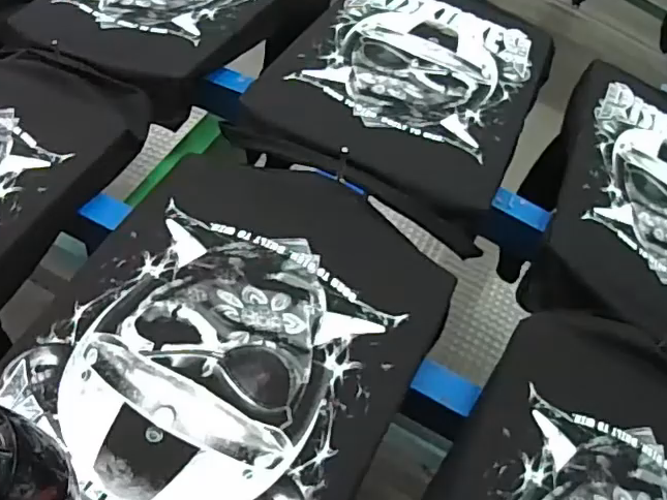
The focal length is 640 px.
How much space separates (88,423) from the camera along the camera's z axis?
2.006 feet

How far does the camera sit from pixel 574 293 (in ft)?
2.820

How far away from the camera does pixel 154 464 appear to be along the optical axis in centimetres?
59.9

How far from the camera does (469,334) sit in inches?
67.98

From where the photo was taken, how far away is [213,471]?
23.80 inches

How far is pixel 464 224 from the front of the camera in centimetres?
91.1

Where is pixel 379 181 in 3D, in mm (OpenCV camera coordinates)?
(67, -96, 897)

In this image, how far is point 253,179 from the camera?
2.792ft

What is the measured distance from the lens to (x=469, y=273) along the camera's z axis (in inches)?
79.69

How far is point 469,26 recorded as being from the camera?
3.983 ft
